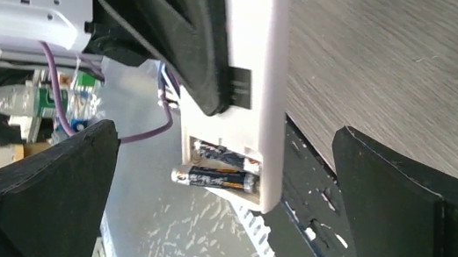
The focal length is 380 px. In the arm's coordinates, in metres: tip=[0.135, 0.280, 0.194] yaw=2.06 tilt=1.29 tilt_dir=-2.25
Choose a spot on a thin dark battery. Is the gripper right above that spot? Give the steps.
Thin dark battery: at (192, 175)
Spot straight below the gripper: (258, 129)
Offset right in the image ≈ -0.039 m
Offset up in the image ≈ -0.020 m
Image right, in the arm's axes = (cos(yaw), sin(yaw)) = (cos(2.06), sin(2.06)) = (-0.470, 0.883)
Image up, in the arm's axes = (-sin(yaw), cos(yaw)) = (-0.883, -0.470)
Move = offset right · image right + offset up · image up = -0.039 · (-0.470, 0.883) + (-0.020) · (-0.883, -0.470) = (0.036, -0.025) m
Target = tip + move = (0.135, 0.280) + (0.036, -0.025) = (0.171, 0.255) m
Length of the move = √(0.036² + (-0.025)²) = 0.044 m
Lined up (within 0.02 m)? 0.044 ≥ 0.02, so no
